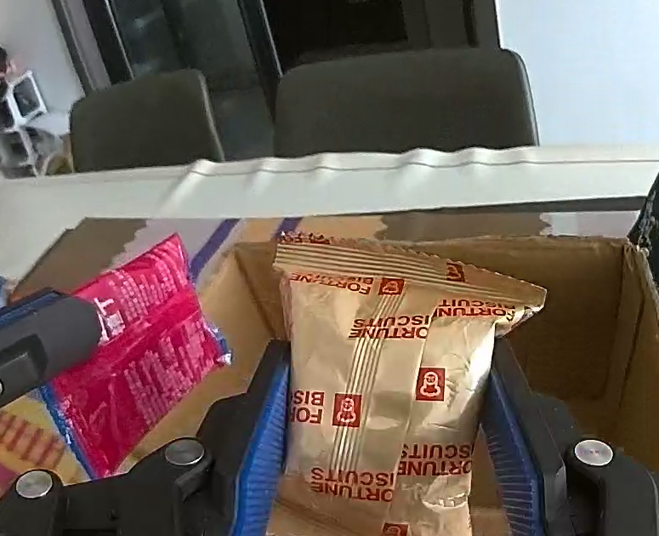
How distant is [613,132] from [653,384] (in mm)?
1320

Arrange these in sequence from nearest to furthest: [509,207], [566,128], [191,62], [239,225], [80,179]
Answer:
1. [509,207]
2. [239,225]
3. [80,179]
4. [566,128]
5. [191,62]

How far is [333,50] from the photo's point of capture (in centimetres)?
286.6

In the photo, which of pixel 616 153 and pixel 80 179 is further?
pixel 80 179

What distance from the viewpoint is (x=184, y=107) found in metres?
0.892

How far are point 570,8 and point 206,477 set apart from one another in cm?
135.2

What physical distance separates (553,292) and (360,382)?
19.9cm

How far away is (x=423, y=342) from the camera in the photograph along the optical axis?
0.329 feet

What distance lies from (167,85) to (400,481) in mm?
933

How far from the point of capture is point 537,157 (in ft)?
1.919

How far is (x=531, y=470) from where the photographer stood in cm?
7.2

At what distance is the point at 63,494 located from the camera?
0.070 meters

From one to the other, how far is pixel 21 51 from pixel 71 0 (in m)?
0.373

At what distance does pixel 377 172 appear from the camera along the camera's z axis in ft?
2.120

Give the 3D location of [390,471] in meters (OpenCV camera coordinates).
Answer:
(0.011, 0.040, 0.097)

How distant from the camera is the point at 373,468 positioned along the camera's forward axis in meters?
0.097

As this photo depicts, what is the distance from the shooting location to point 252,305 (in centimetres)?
33.3

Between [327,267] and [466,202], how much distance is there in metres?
0.466

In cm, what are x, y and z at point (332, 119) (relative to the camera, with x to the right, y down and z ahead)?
(0.3, -20.7, 71.4)

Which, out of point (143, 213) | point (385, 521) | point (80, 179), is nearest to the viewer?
point (385, 521)

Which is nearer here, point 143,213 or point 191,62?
point 143,213

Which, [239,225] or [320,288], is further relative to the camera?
[239,225]

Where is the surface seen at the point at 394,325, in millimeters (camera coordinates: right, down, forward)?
(13, 11, 103)
